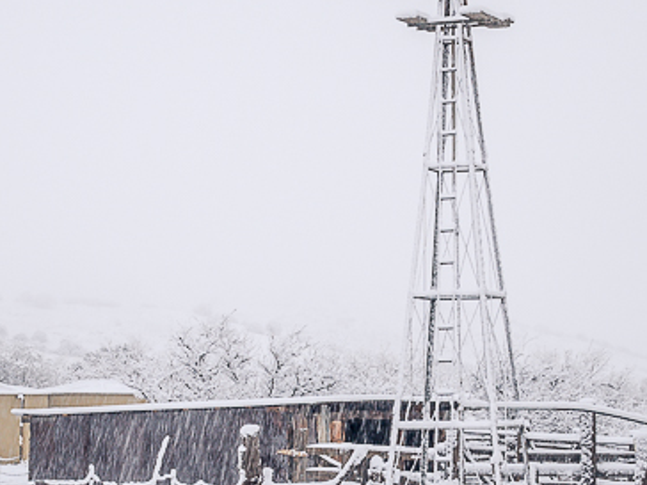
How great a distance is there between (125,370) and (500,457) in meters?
49.3

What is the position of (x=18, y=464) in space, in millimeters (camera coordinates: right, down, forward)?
(-10343, 7502, 41339)

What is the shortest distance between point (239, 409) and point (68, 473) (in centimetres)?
482

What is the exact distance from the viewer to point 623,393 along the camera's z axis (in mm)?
59528

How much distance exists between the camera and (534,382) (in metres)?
53.9

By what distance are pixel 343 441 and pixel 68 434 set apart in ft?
23.6

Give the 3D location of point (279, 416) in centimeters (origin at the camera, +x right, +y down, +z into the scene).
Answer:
(-92, 359, 2549)

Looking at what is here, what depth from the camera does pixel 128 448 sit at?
27.6 meters

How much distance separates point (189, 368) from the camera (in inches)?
2100

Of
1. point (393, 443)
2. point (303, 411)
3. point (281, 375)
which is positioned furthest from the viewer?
point (281, 375)

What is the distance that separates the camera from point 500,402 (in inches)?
780

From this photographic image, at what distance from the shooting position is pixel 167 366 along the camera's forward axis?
5744 centimetres

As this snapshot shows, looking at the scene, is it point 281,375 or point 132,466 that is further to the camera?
point 281,375

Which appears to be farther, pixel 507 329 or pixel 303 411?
pixel 303 411

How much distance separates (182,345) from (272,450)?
3012 centimetres

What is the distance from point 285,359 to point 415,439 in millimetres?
28265

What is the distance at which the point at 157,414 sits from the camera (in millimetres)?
27353

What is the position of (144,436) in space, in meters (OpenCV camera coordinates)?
(-4.02, 4.33, 27.47)

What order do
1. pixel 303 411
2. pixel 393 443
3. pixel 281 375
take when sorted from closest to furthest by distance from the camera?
pixel 393 443, pixel 303 411, pixel 281 375

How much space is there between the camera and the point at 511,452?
21812 millimetres

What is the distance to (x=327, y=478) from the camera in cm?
2226

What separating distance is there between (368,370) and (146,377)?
11646 mm
